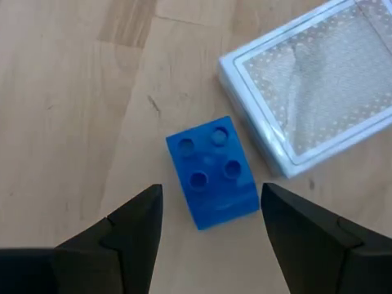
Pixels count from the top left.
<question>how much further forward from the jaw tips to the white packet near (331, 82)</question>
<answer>31 millimetres</answer>
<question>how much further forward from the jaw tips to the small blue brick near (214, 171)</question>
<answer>12 millimetres</answer>
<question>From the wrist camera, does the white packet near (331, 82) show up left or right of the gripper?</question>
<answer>right</answer>
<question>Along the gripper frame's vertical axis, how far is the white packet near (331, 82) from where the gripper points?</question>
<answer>up 42 millimetres</answer>
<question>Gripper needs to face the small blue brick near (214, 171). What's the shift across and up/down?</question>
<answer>right 2 millimetres, then up 5 millimetres</answer>
